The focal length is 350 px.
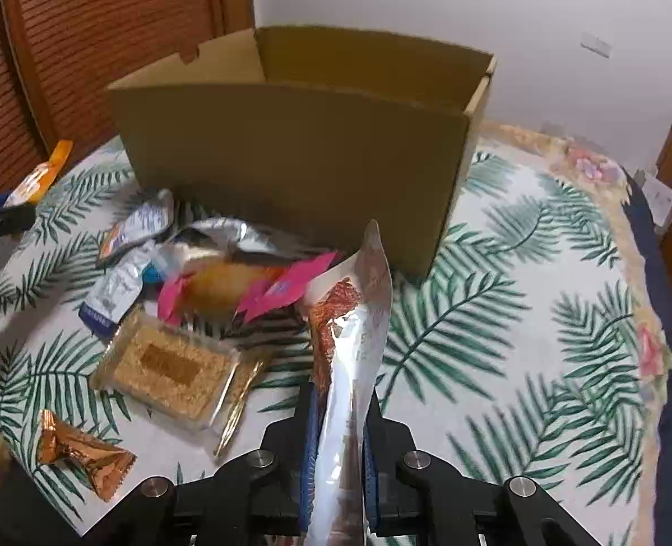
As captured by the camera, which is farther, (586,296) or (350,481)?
(586,296)

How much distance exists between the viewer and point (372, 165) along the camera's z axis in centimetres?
18.8

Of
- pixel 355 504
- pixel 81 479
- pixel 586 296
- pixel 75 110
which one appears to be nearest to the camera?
pixel 355 504

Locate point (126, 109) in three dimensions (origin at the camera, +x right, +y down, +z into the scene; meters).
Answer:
(-0.183, -0.150, 0.241)

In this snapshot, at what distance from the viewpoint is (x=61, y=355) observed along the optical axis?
0.189m

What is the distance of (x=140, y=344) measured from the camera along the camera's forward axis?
0.180 metres

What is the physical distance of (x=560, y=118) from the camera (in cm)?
150.7

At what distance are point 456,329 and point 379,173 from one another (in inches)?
4.23

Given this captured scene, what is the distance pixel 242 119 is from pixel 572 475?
29.8 centimetres

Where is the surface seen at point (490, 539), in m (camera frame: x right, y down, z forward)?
(0.037, 0.062, 0.057)

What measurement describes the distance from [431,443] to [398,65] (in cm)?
37.1

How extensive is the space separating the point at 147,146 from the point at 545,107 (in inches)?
78.80

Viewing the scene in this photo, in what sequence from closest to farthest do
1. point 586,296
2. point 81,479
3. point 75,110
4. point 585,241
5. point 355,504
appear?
point 355,504, point 81,479, point 586,296, point 585,241, point 75,110

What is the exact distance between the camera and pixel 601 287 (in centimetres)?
23.4

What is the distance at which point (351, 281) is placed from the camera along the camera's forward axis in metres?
0.146

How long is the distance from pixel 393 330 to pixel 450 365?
0.136 feet

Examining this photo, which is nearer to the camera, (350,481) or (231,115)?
(350,481)

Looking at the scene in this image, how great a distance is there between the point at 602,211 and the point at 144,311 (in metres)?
0.456

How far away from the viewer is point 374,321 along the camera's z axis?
0.414 feet

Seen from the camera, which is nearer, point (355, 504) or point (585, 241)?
point (355, 504)

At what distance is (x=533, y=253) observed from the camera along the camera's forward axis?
25.7 cm

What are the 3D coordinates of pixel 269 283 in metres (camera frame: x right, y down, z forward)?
(-0.037, 0.006, 0.190)

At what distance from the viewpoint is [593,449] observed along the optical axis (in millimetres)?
147
